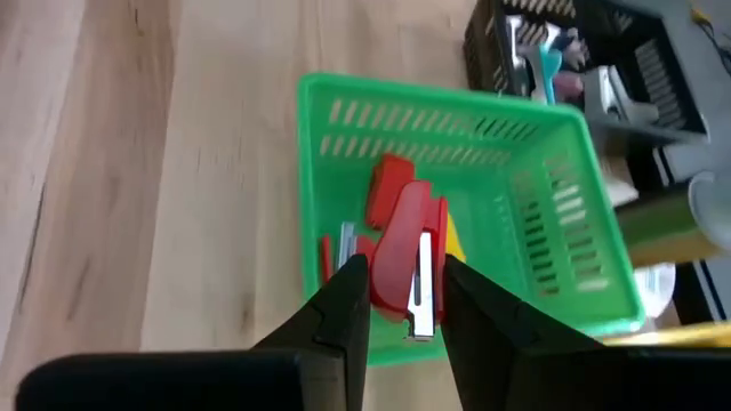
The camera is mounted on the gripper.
Query: Which is nearer in depth, pixel (107, 283) or pixel (552, 32)?
Result: Pixel (107, 283) is closest.
Query: Please report the distance between the lens and pixel (229, 257).
Result: Roughly 17.1 cm.
Query: Let me know the depth of pixel (168, 212).
Result: Looks like 16.9 cm.
